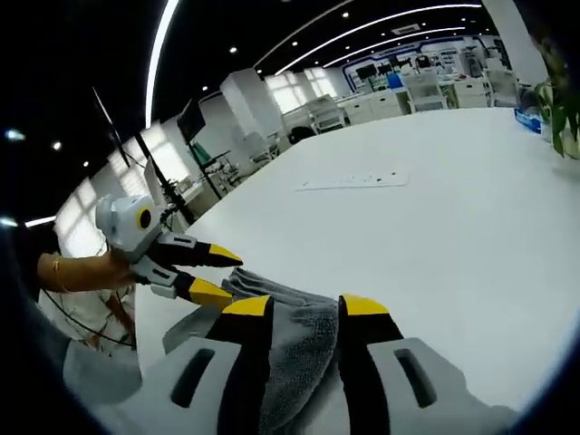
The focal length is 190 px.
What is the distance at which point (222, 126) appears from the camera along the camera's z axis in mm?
4395

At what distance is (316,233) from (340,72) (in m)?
7.630

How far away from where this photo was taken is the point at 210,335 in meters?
0.060

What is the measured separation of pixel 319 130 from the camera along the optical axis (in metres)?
2.655

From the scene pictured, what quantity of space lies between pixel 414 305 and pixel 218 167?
255.7 centimetres

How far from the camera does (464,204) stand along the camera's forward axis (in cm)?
19.8

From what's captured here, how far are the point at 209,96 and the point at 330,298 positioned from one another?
18.527 ft

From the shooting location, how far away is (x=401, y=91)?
1.904m

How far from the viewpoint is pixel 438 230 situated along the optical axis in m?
0.195

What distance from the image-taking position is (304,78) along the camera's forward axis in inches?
214.80

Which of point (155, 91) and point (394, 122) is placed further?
point (155, 91)

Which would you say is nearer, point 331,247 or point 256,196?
point 331,247

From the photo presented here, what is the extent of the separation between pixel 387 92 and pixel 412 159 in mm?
2415

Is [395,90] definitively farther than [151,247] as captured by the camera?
Yes

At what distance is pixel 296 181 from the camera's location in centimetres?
55.6

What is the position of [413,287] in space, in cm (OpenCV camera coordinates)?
(11.5, 7.7, 15.9)

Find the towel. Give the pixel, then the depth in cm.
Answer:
(304, 349), 14.6 cm

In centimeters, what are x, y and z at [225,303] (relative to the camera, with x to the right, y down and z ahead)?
(-8.5, 10.4, 18.8)
